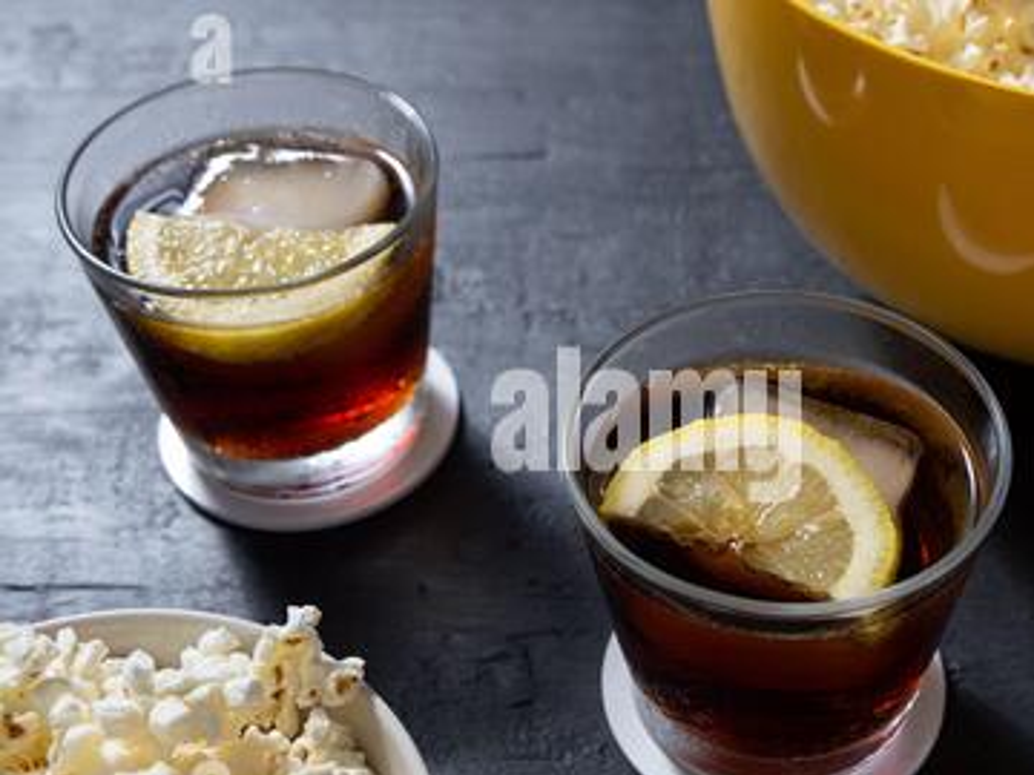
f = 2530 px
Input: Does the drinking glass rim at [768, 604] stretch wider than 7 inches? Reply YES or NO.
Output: NO.
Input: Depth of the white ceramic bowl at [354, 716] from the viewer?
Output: 20.3 inches.
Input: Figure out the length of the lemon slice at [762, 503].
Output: 2.4 inches.
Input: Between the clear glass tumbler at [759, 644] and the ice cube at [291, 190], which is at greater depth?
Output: The ice cube.
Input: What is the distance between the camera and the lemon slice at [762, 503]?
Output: 21.1 inches.
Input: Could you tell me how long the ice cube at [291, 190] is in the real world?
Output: 1.8 inches.
